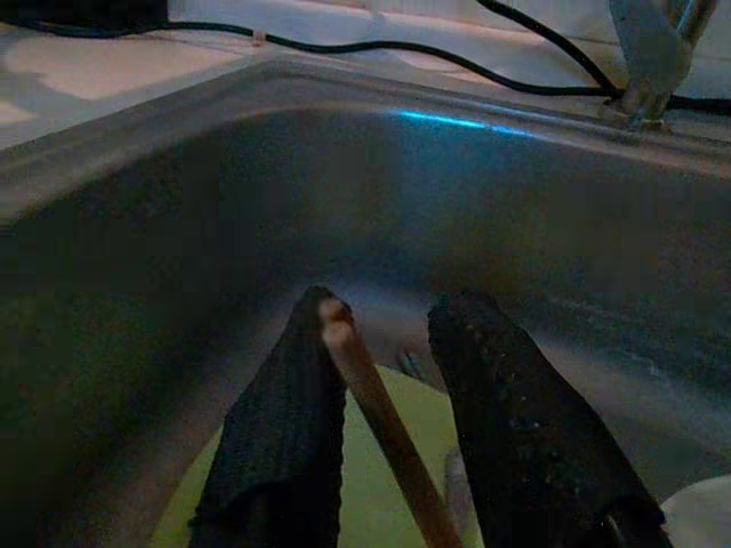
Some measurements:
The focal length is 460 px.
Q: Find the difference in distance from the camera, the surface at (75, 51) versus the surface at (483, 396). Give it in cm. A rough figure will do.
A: 25 cm, approximately.
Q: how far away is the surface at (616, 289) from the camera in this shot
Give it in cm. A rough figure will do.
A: 30 cm.
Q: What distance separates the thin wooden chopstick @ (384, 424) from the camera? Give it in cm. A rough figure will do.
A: The thin wooden chopstick @ (384, 424) sits about 8 cm away.
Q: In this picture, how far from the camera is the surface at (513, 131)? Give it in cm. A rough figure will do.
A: The depth is 27 cm.
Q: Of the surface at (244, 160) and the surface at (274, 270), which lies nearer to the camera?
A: The surface at (244, 160) is in front.
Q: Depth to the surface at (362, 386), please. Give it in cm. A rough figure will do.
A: About 8 cm.
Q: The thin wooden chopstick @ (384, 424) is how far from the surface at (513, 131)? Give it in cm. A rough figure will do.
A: About 24 cm apart.
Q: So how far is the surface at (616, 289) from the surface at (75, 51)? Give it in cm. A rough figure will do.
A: It comes to 40 cm.
